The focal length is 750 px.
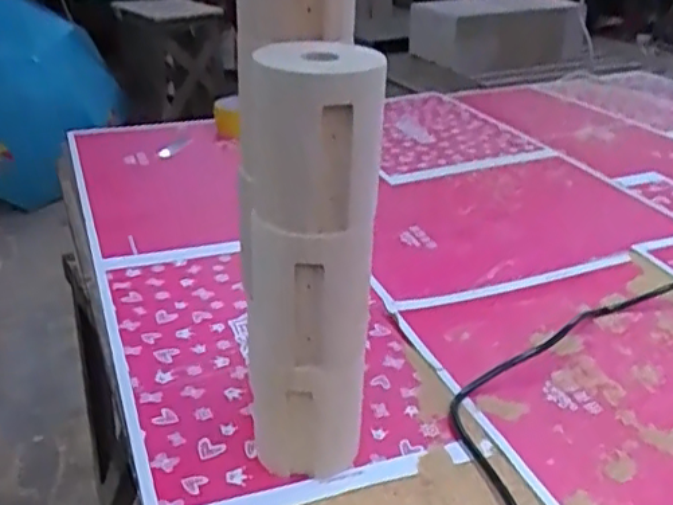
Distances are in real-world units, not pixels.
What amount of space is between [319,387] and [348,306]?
6.6cm

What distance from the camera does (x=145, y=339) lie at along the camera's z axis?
2.300 feet

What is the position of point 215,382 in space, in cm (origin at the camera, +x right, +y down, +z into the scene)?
(-10.6, 11.3, 65.7)

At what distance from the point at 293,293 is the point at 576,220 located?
0.617 metres

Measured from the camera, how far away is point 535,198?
106.4 cm

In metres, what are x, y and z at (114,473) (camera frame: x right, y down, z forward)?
(-0.306, 0.305, 1.036)

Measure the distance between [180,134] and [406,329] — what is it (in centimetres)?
69.2

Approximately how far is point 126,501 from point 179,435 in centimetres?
58.7

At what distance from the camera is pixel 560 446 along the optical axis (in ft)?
1.929

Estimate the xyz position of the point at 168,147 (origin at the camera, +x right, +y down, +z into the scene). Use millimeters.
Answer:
(-283, -178, 1264)

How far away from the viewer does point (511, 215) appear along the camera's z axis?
102.5 centimetres

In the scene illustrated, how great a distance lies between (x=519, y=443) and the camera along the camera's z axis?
0.599 m

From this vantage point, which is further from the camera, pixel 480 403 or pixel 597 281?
pixel 597 281

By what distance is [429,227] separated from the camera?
962 millimetres

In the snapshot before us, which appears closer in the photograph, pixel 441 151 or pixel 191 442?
pixel 191 442

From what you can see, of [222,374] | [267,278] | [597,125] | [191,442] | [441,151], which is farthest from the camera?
[597,125]

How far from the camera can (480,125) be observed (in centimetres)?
136.4

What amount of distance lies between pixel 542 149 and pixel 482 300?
1.648ft

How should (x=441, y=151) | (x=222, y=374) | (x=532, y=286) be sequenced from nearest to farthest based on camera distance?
(x=222, y=374) < (x=532, y=286) < (x=441, y=151)

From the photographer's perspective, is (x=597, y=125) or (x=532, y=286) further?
(x=597, y=125)

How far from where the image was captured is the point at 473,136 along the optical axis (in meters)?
1.313

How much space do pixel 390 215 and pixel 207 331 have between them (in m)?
0.326

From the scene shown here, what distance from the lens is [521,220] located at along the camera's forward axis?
3.311ft
